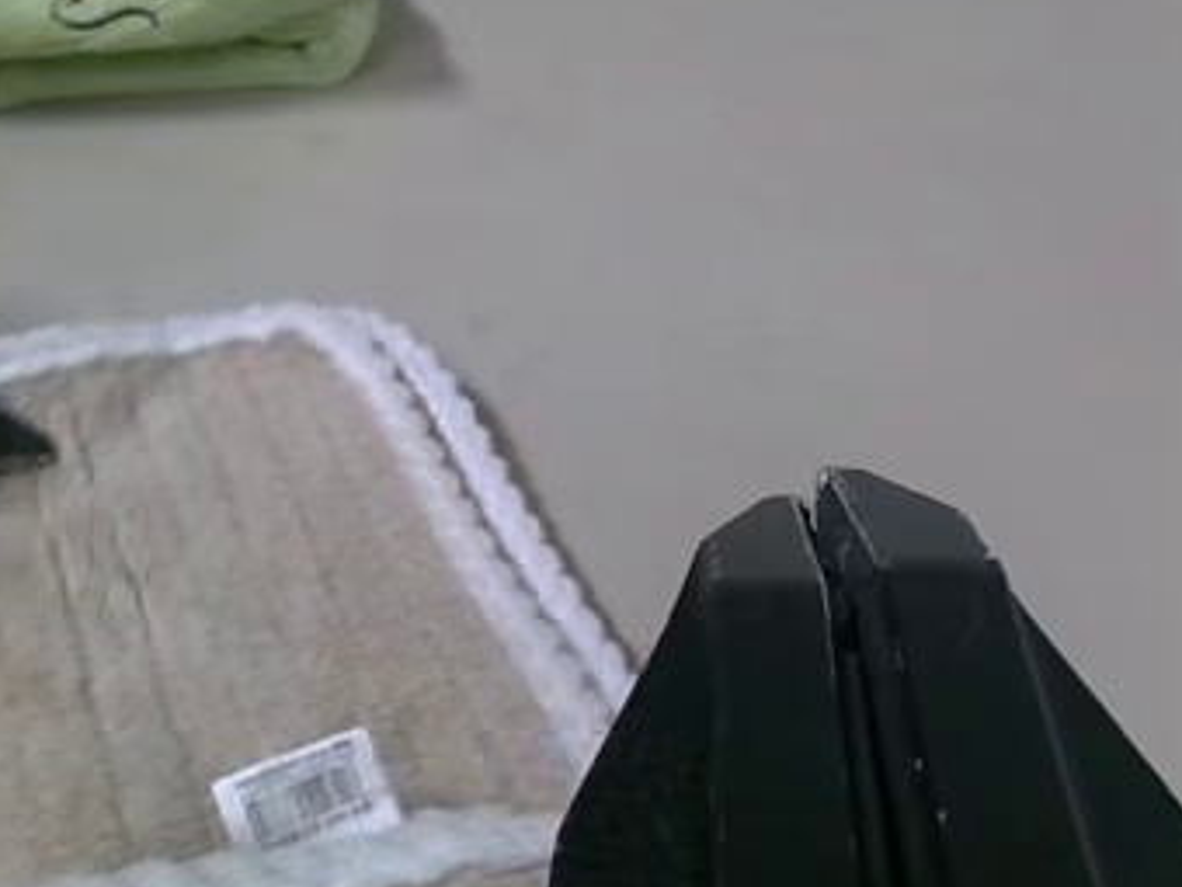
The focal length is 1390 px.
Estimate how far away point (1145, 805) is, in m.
0.07
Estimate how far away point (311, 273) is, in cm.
35.9
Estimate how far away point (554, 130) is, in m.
0.44
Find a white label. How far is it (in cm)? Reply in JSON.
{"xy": [314, 791], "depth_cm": 21.6}
